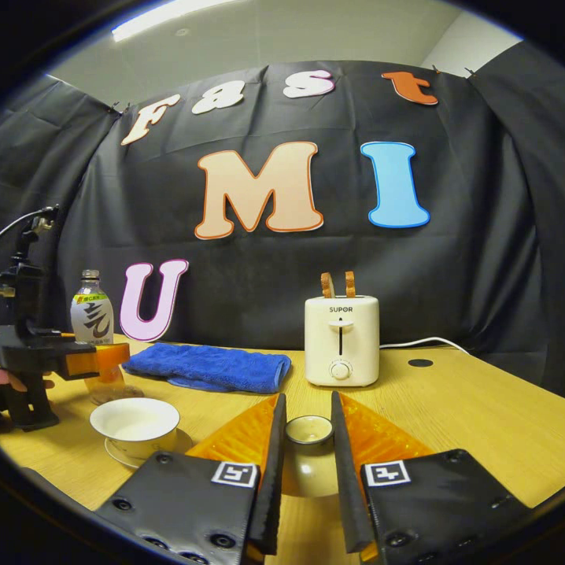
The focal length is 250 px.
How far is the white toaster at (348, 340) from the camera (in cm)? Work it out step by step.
Actual size ~ 13.1 cm
Endpoints: (304, 340), (378, 340)
Apparent size = 378 - 304 = 74 px
Depth = focal length * actual size / apparent size = 250 * 13.1 / 74 = 44.3 cm
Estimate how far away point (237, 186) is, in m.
0.699
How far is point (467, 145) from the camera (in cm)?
56.2
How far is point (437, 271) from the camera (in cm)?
62.7
